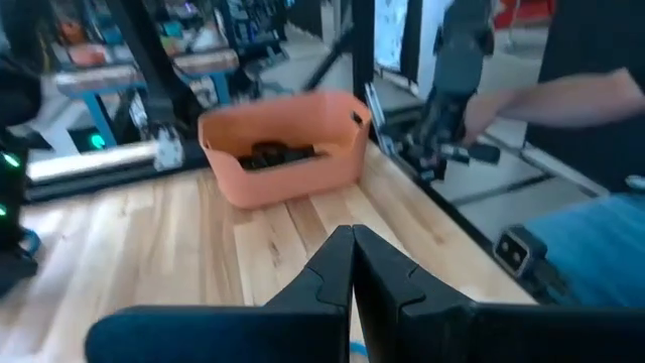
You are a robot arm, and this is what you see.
<question>The spot at pixel (176, 92) — depth, in centimetres? No need to be exact. Just the number.</question>
<answer>57</answer>
<question>Looking at this photo, what's the depth of the spot at pixel (440, 259), in centimetres? No need to be exact. Just the number.</question>
<answer>43</answer>
<question>Which has the larger depth value, the spot at pixel (558, 16) or the spot at pixel (379, 140)?</question>
<answer>spot at pixel (558, 16)</answer>
<question>Is the spot at pixel (629, 293) farther from the camera than the spot at pixel (433, 284)? (Y/N)</question>
<answer>Y</answer>
<question>Find the distance between the spot at pixel (176, 92) and the spot at pixel (433, 284). [centimetres] No need to be exact. Just the number.</question>
<answer>60</answer>
<question>Distance of the spot at pixel (237, 336) from the lens, in centimetres? No need to be exact. Just the number.</question>
<answer>4</answer>
